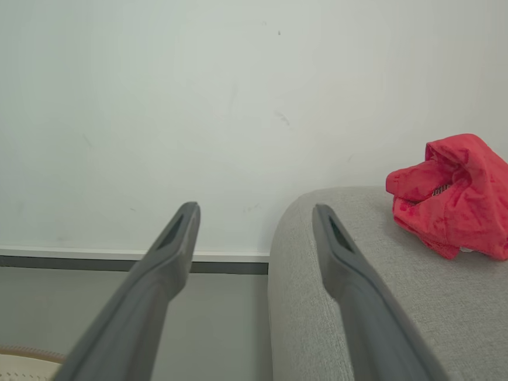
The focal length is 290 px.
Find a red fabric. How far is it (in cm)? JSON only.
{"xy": [490, 212], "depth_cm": 27.2}
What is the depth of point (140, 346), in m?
0.06
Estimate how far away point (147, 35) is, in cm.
54.5
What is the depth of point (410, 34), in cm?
54.4
